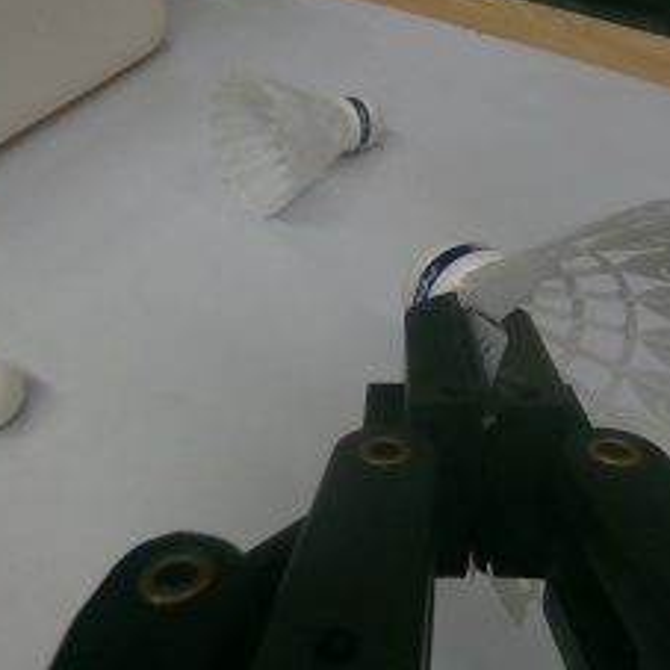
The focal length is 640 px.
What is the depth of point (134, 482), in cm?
21.6
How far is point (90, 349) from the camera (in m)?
0.251
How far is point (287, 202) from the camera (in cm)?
30.2
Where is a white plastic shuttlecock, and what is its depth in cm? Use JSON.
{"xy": [281, 131], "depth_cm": 30.6}
